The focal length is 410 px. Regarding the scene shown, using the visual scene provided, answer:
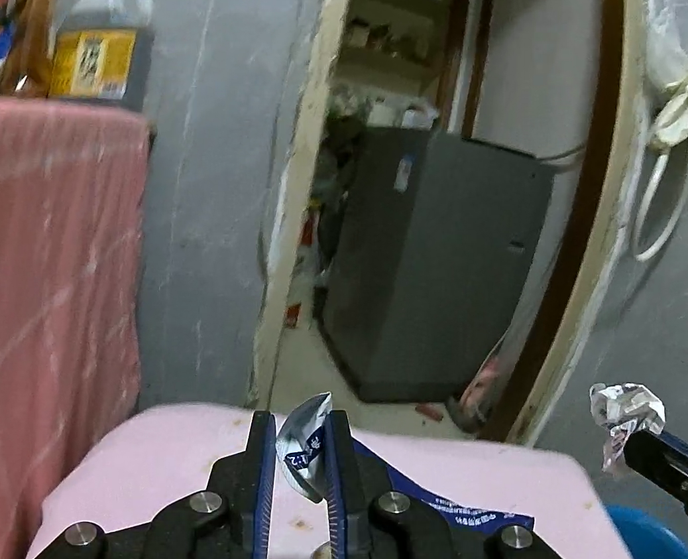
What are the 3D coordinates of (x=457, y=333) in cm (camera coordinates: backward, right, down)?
(-123.0, 35.7, 16.3)

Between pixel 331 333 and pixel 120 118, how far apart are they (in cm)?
122.9

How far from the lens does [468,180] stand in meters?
1.059

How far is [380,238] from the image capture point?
1.216 m

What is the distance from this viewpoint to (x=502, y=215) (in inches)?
44.65

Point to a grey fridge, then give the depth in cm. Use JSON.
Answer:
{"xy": [431, 264], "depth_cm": 111.6}

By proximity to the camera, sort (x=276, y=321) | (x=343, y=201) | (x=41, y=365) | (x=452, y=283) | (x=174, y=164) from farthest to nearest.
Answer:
(x=343, y=201), (x=452, y=283), (x=276, y=321), (x=174, y=164), (x=41, y=365)

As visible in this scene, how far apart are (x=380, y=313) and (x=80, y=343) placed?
928mm

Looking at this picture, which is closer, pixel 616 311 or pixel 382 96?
pixel 616 311

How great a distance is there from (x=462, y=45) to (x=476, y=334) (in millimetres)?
1404

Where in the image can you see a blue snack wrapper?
(431, 502)

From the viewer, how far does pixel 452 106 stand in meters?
1.799

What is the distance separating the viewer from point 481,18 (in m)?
1.603

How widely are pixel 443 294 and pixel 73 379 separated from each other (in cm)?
101.6

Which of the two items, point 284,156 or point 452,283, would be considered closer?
point 284,156

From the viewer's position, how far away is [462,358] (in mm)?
1272

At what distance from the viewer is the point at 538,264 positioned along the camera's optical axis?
120.4cm

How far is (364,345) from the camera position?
1.241m

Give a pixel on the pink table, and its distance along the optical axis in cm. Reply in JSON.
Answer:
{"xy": [173, 456], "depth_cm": 25.8}

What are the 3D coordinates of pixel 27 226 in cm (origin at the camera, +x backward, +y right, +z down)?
(-19.1, -19.0, -3.8)
